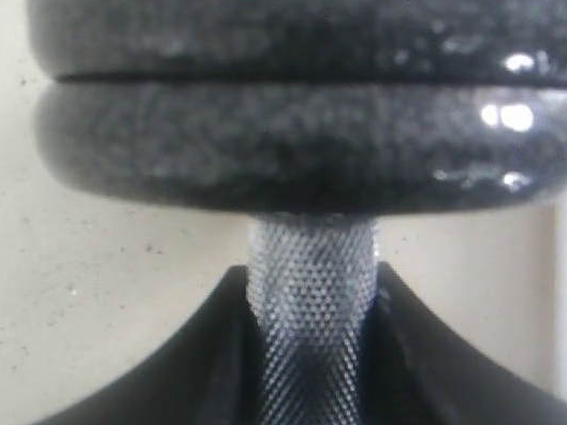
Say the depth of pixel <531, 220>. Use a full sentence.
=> From where the picture was taken, pixel <531, 220> is about 168 mm away.
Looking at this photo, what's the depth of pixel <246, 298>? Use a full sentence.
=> Pixel <246, 298> lies at roughly 104 mm from the camera.
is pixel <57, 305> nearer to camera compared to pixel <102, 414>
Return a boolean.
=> False
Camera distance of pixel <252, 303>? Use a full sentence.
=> Pixel <252, 303> appears at a camera distance of 101 mm.
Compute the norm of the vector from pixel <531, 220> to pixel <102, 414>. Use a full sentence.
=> The distance separating pixel <531, 220> and pixel <102, 414> is roughly 144 mm.
